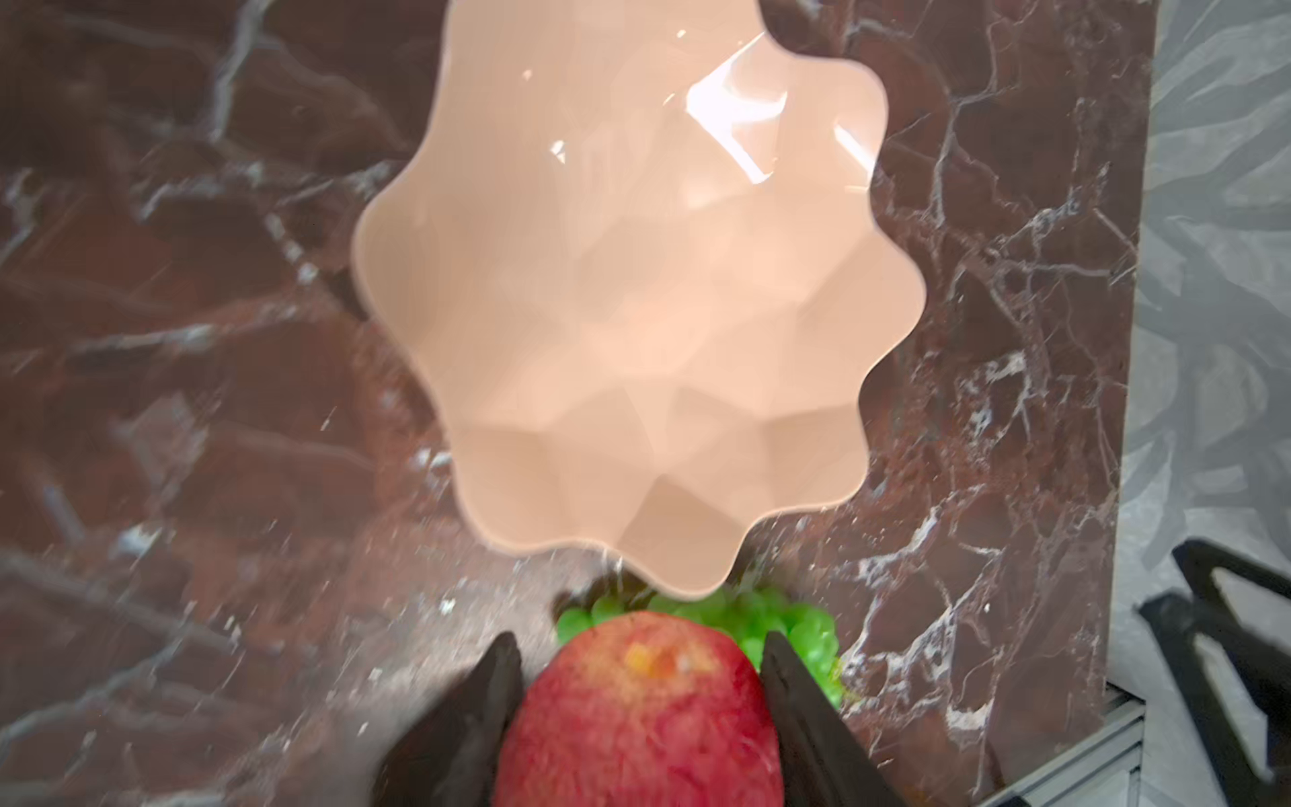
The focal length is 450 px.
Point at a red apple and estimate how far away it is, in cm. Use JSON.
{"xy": [643, 718], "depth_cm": 6.8}
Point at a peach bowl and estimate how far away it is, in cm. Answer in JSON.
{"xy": [639, 287], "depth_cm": 24.7}
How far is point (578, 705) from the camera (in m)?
0.070
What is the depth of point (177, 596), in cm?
19.0
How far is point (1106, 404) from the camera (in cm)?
43.6
